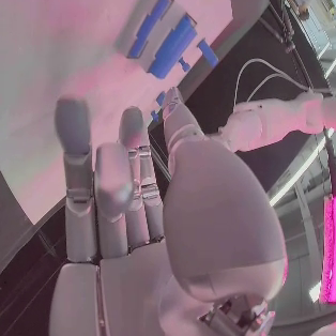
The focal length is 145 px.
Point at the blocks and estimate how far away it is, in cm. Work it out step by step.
Location: (171, 44)
Opposite edges: (154, 76), (192, 20)
Apparent span = √((192 − 154)² + (76 − 20)²) = 68 px
True span ≈ 6.3 cm
Distance from the camera = focal length × true span ÷ apparent span = 145 × 6.3 ÷ 68 = 13.4 cm
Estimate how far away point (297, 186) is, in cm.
216.4
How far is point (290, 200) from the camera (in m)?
2.342
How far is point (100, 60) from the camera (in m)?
0.104
